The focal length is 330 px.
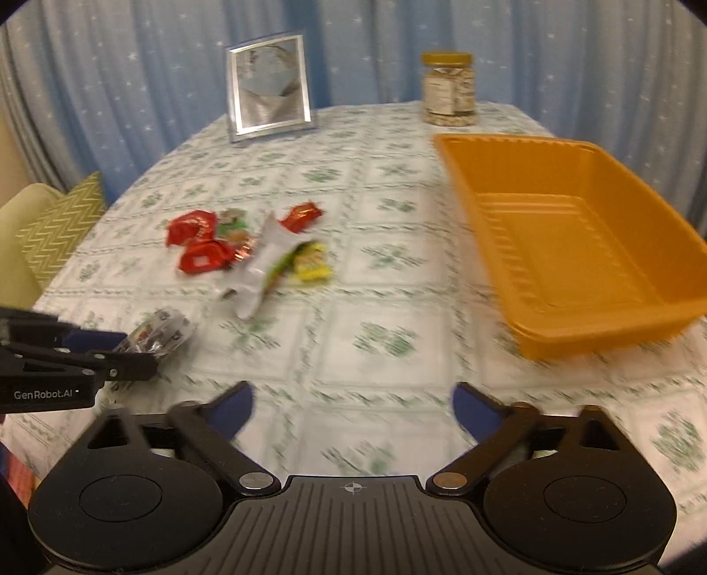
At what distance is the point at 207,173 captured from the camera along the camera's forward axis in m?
0.49

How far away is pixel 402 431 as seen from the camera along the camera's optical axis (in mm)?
172

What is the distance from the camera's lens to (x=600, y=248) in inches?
9.99

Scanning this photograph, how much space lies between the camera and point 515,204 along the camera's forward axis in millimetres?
313

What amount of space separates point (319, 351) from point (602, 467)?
184 mm

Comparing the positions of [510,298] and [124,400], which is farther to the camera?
[124,400]

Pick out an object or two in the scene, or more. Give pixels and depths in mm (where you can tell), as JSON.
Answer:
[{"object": "empty orange tray", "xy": [574, 247], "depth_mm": 258}, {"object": "yellow packet", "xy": [311, 265], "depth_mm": 270}, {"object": "yellow lid", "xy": [448, 59], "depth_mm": 428}, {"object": "cushion", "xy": [61, 225]}]

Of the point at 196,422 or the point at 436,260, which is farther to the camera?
the point at 436,260

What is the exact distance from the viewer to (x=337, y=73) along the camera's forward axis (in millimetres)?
664

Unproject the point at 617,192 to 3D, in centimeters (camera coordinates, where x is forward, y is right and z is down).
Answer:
(24.8, 27.8, -12.0)

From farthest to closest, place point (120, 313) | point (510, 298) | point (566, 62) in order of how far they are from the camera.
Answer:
point (566, 62)
point (120, 313)
point (510, 298)

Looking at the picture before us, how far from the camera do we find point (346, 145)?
0.48 meters

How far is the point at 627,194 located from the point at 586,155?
8.1 cm

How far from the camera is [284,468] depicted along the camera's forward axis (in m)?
0.16

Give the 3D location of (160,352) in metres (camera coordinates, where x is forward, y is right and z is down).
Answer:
(0.206, -0.135, 0.033)

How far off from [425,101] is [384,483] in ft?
2.04

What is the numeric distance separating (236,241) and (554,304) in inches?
11.43

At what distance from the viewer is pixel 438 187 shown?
353 mm
